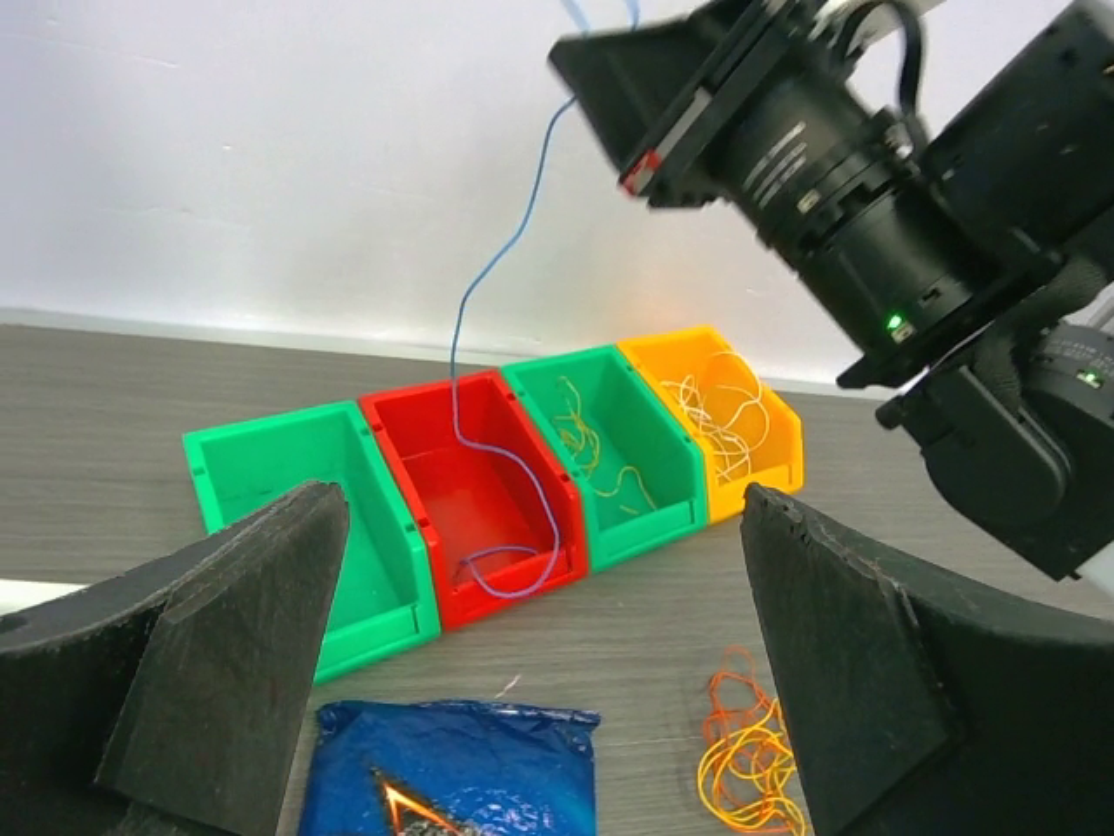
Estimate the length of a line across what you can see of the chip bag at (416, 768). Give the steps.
Actual size: about 16.9 cm
Edge pixels: (312, 768), (592, 768)
Size in pixels = 592 - 312 = 280 px
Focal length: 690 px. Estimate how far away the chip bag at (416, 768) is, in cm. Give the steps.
Distance from the camera = focal length * actual size / size in pixels = 690 * 16.9 / 280 = 41.6 cm
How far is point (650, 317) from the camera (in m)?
0.724
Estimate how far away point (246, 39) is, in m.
0.488
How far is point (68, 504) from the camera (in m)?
0.488
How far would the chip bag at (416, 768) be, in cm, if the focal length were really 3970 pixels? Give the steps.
Distance from the camera = focal length * actual size / size in pixels = 3970 * 16.9 / 280 = 239.6 cm
